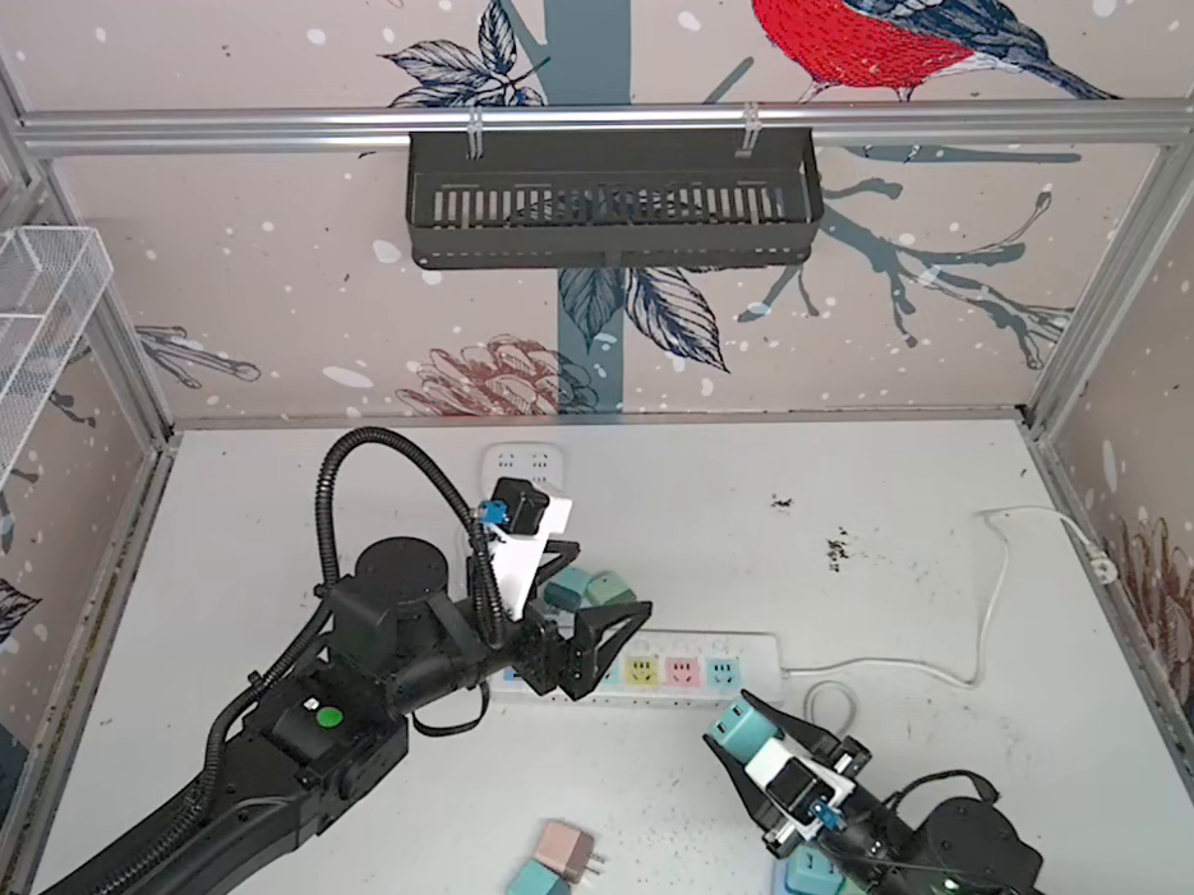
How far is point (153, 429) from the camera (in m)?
1.246
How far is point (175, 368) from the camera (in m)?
1.215
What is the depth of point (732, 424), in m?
1.255
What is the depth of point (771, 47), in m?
0.917
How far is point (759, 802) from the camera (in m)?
0.673
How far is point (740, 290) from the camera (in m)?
1.144
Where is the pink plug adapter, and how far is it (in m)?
(565, 849), 0.849 m
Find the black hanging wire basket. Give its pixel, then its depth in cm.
(479, 201), 95.8 cm
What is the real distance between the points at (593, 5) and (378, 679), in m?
0.685
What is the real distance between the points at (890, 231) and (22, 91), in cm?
93.5
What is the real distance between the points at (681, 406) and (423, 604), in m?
0.772
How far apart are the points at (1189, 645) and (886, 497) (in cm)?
34.7
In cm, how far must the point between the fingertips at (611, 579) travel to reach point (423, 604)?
20.5
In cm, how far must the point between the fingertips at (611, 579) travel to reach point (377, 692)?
21.8
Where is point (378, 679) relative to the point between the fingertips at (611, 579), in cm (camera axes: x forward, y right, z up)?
-15.4, -15.1, -4.8
